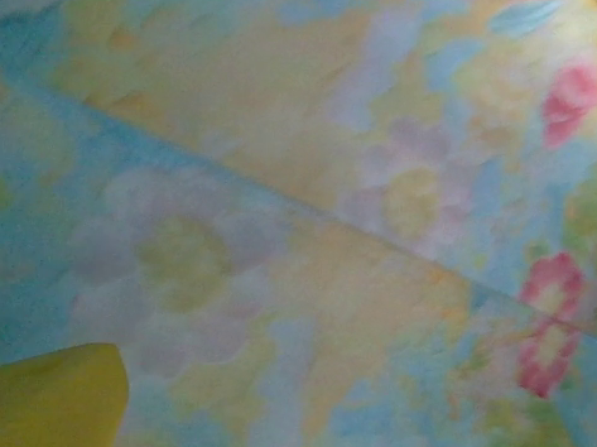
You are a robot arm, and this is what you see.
the fabric at [436, 193] horizontal side vs hand = right
gripper approach offset of the fabric at [436, 193] = 10 centimetres
